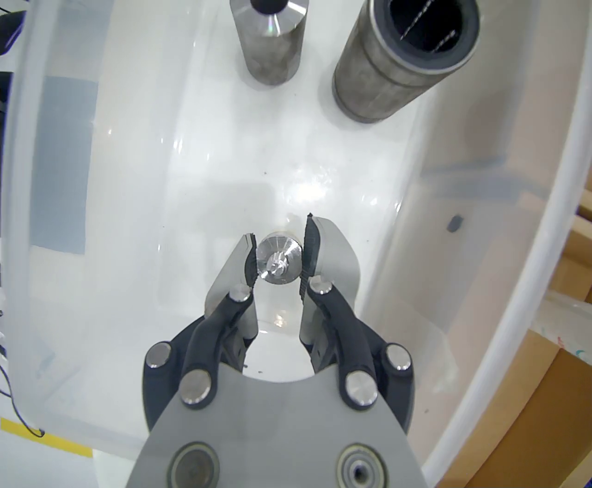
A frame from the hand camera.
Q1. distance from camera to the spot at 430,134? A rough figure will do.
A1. Close to 152 mm.

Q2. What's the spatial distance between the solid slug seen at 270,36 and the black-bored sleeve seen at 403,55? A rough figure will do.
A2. About 62 mm, straight-line.

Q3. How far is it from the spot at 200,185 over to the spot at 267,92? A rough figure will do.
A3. approx 81 mm

